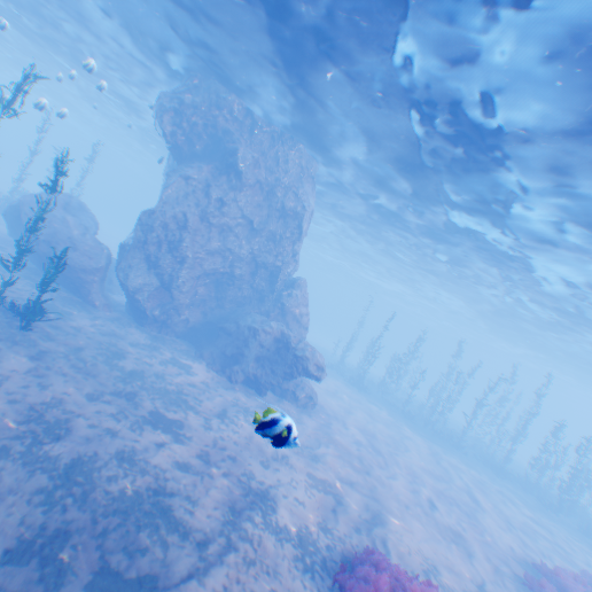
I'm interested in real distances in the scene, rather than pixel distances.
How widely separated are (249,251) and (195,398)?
30.1 ft

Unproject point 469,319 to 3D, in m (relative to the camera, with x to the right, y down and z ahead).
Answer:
(23.48, 3.05, 50.98)

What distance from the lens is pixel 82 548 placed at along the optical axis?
6.08 metres

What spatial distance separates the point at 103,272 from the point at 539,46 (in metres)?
18.2

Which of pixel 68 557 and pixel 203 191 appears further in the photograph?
pixel 203 191

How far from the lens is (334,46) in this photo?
11.7 metres

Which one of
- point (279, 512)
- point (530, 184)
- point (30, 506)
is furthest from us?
point (530, 184)

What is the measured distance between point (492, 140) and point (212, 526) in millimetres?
13933

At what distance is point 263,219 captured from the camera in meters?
20.1

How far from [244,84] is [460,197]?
461 inches

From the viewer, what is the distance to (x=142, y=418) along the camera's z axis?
33.5 ft

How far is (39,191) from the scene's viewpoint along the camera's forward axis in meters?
56.4

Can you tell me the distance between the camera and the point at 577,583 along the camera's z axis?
13616 millimetres

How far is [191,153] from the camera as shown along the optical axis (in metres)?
19.3

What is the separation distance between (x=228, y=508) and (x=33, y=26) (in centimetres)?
3267

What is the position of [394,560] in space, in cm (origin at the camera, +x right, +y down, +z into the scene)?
(256, 695, 1010)

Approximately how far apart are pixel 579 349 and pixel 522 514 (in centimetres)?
2127

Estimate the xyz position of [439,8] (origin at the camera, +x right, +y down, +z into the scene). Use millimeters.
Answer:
(3452, -6947, 8694)

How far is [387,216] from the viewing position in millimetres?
25844

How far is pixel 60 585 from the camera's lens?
215 inches

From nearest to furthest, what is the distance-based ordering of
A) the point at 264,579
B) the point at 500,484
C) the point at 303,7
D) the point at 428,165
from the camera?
the point at 264,579, the point at 303,7, the point at 428,165, the point at 500,484

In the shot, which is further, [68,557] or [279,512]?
[279,512]

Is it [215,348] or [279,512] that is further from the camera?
[215,348]
